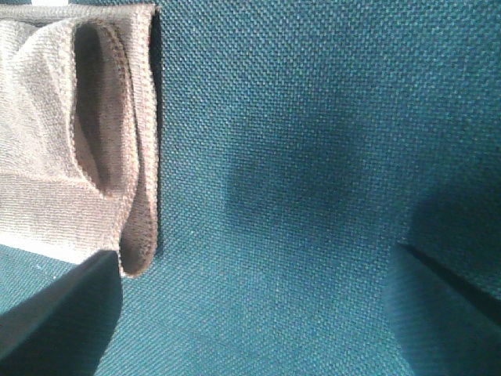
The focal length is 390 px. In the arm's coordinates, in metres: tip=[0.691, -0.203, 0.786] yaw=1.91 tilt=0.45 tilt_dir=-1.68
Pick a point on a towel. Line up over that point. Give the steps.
Towel: at (79, 148)
Going straight down, the gripper lands at: (279, 247)
Offset right in the picture ≈ -0.075 m
Offset up in the picture ≈ 0.035 m
Picture right, in the arm's axes = (cos(yaw), sin(yaw)) = (cos(1.91), sin(1.91)) = (-0.333, 0.943)
Picture up, in the arm's axes = (-sin(yaw), cos(yaw)) = (-0.943, -0.333)
Move = offset right × picture right + offset up × picture up = -0.075 × (-0.333, 0.943) + 0.035 × (-0.943, -0.333) = (-0.008, -0.082) m
Goal = tip + move = (0.691, -0.203) + (-0.008, -0.082) = (0.683, -0.285) m
Distance to move = √((-0.008)² + (-0.082)²) = 0.082 m
Already lined up (within 0.02 m)? 0.082 ≥ 0.02, so no
